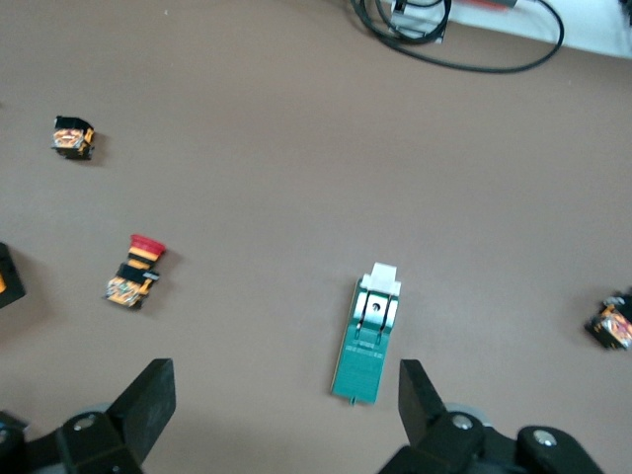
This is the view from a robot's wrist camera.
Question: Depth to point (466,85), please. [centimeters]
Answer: It's 50.6 cm away.

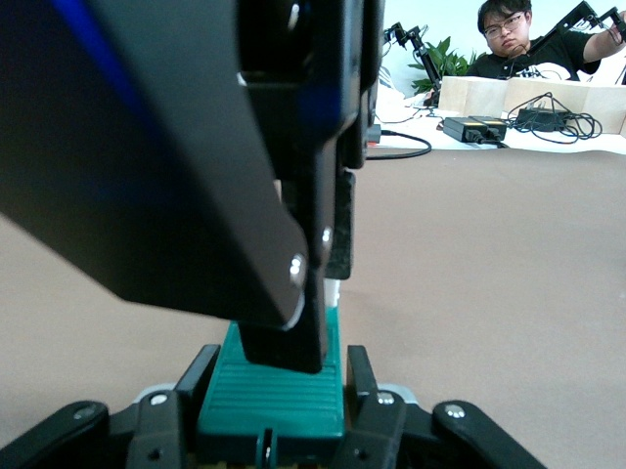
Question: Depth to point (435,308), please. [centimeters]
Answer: It's 21.2 cm away.

